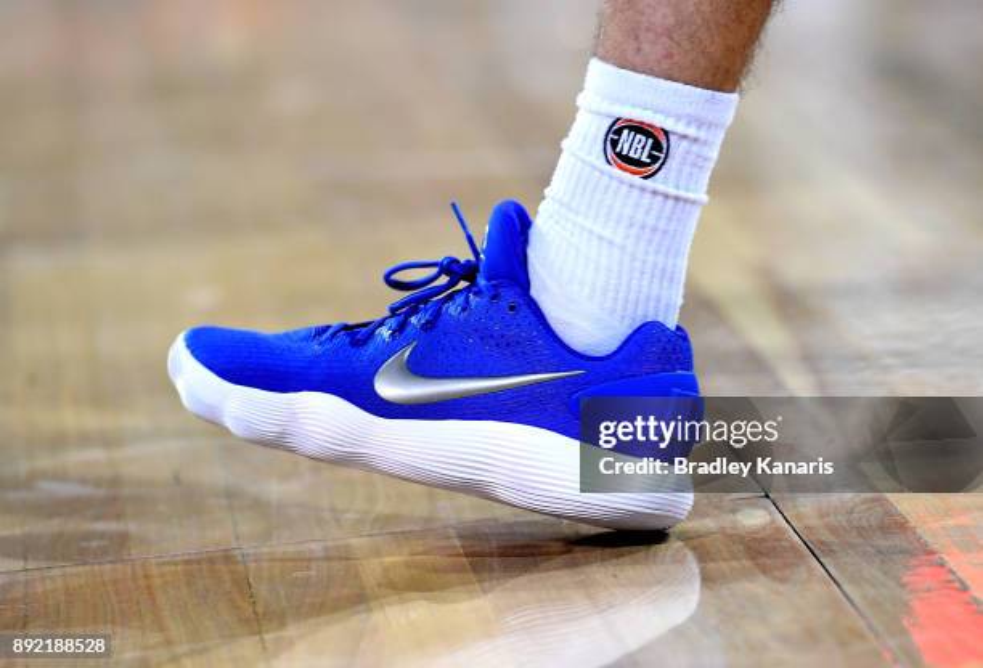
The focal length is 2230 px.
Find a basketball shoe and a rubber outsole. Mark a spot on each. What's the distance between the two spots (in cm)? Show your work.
Basketball shoe: pixel (442, 384), depth ≈ 130.0 cm
Rubber outsole: pixel (423, 450), depth ≈ 129.7 cm
Offset in the image plane ≈ 4.0 cm
Depth offset = 130.0 - 129.7 = 0.3 cm
Straight-line distance = sqrt(offset in the image plane^2 + depth offset^2) = sqrt(4.0^2 + 0.3^2) = 4.0 cm
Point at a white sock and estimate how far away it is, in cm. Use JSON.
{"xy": [625, 206], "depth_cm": 128.5}
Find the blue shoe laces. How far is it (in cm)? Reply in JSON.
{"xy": [423, 293], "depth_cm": 133.3}
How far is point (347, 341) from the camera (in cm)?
133.0
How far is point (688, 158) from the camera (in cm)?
127.8
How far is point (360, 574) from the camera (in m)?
1.288
